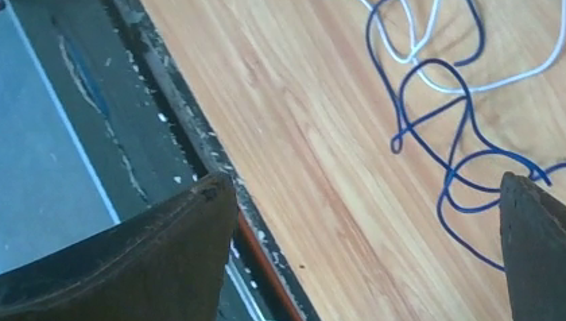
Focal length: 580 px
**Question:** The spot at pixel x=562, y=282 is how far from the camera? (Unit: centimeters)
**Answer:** Approximately 8.6 cm

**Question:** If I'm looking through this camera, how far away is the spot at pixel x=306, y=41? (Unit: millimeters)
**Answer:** Approximately 299 mm

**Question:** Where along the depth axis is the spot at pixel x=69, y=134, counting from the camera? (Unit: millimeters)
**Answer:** Approximately 524 mm

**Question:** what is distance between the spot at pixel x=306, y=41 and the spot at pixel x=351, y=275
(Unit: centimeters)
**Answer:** Approximately 12.9 cm

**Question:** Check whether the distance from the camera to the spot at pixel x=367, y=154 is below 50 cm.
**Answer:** Yes

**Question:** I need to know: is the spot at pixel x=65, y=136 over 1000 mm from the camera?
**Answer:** No

